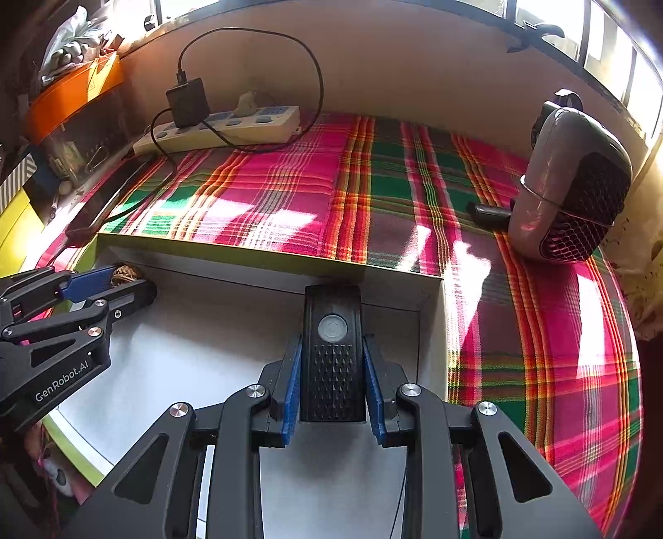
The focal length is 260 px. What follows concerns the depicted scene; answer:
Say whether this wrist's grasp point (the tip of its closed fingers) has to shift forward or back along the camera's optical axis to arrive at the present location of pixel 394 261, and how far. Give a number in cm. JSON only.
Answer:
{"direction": "forward", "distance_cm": 3.6}

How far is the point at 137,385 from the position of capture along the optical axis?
109 millimetres

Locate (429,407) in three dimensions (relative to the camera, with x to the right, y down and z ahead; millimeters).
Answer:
(30, 40, 67)

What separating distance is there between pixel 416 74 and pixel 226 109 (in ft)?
1.01

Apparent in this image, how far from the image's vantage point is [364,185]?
21.4 cm

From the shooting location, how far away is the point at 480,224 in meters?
0.19

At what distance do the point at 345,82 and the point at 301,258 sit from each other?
32.2cm

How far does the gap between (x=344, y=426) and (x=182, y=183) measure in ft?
0.86

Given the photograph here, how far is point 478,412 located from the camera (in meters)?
0.06

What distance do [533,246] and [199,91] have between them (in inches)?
16.49

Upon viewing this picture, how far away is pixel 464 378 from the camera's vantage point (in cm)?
12.0

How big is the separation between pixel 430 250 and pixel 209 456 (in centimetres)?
18.8

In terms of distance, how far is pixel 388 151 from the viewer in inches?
10.10

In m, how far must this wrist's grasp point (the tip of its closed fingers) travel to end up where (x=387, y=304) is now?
0.04

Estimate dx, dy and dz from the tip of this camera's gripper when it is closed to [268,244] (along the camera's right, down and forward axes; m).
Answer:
(-0.043, -0.059, 0.040)

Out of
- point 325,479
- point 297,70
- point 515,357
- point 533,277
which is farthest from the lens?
point 297,70

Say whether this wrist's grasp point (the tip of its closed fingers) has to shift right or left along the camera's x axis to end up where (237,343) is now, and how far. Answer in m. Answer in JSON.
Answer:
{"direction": "left", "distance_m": 0.052}

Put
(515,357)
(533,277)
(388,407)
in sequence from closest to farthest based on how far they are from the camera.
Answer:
(388,407), (515,357), (533,277)

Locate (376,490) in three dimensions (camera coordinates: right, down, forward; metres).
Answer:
(0.021, 0.100, 0.087)

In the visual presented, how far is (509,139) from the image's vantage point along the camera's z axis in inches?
11.18

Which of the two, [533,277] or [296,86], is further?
[296,86]

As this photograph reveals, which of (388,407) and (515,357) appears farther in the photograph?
(515,357)

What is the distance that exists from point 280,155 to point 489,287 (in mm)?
234

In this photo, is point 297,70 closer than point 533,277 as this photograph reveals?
No

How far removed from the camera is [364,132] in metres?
0.28

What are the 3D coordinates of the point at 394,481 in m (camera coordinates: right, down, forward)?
(0.030, 0.096, 0.089)

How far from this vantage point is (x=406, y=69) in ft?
0.83
